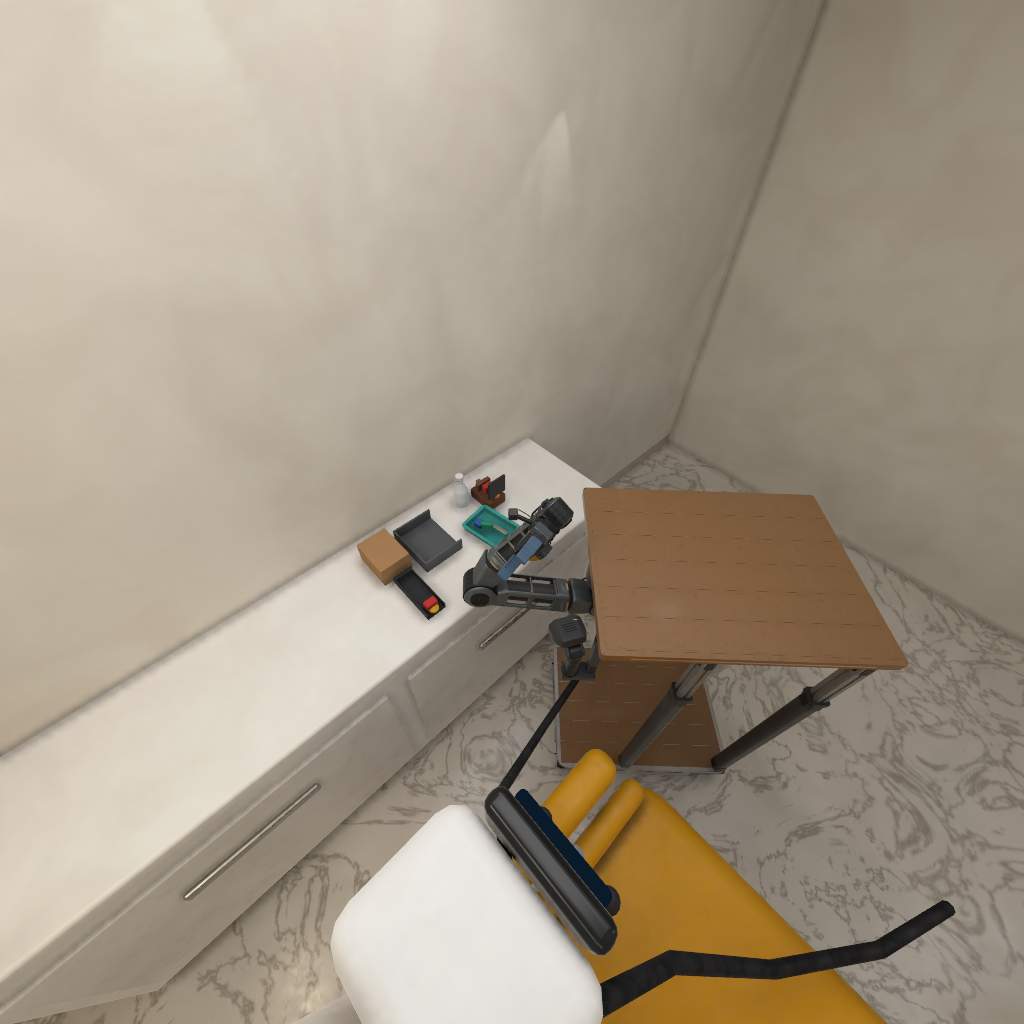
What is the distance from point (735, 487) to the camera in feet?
11.01

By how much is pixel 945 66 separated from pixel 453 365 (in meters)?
2.26

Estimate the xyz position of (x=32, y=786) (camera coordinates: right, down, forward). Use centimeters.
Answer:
(-127.4, 72.9, 120.4)

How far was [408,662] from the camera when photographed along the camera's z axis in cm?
147.4

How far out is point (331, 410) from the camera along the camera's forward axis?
53.68 inches

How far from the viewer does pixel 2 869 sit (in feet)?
3.58

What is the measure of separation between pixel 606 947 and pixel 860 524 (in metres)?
3.13

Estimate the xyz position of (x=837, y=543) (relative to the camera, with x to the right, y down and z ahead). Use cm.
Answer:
(97.7, 9.5, 136.1)

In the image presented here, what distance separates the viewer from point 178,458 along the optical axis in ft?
3.73

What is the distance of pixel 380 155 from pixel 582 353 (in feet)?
4.07

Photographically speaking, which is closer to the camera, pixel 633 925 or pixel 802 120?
pixel 633 925

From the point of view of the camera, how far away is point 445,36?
1.03 metres

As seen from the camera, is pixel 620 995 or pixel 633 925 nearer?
pixel 620 995

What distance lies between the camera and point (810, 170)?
220.8cm

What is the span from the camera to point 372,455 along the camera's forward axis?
157.7cm

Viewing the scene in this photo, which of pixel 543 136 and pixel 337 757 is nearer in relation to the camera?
pixel 543 136

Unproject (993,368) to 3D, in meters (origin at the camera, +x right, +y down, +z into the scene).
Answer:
(2.224, -0.663, 2.094)

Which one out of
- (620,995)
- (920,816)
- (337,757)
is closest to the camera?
(620,995)

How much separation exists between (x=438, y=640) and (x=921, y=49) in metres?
2.94

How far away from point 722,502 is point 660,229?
4.385 ft

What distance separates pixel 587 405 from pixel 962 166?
1768 mm

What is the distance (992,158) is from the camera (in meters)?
1.79

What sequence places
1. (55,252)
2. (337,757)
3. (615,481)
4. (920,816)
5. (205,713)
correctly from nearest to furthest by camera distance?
(55,252) → (205,713) → (337,757) → (920,816) → (615,481)
